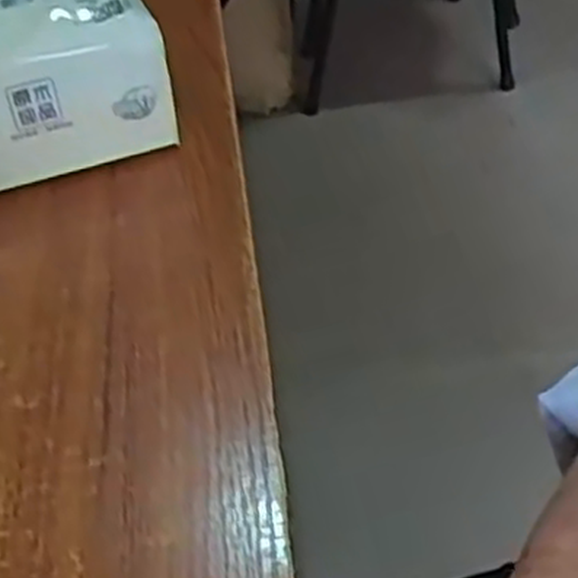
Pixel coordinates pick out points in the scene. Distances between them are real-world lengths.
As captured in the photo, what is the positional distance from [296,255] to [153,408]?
4.924 feet

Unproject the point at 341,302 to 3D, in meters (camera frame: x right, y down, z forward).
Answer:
(0.110, 0.028, 1.969)

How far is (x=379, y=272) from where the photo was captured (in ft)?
6.35

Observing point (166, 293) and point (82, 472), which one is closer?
point (82, 472)

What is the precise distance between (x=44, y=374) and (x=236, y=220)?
0.12m

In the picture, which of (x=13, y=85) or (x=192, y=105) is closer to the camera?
(x=13, y=85)

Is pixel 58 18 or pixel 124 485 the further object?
pixel 58 18

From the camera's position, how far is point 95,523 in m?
0.31

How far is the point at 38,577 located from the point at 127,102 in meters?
0.24

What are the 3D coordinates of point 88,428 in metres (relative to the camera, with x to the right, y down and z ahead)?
(-0.075, 0.052, 0.345)

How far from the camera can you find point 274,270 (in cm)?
185.5

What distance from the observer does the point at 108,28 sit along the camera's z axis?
0.44 m

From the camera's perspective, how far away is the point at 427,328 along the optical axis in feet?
6.73

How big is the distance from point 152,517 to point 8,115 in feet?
0.71

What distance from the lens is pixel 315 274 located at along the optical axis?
1886mm

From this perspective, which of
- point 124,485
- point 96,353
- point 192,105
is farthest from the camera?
point 192,105

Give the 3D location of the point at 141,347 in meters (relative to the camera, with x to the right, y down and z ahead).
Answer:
(-0.060, 0.024, 0.377)

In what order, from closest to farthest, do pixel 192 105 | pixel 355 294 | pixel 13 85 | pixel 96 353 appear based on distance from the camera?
pixel 96 353, pixel 13 85, pixel 192 105, pixel 355 294

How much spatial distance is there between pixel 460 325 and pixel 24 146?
169.4 cm

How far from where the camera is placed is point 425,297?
2.01 meters

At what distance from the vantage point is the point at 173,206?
463 mm

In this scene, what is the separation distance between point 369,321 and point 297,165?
0.46 meters

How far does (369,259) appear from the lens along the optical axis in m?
1.91
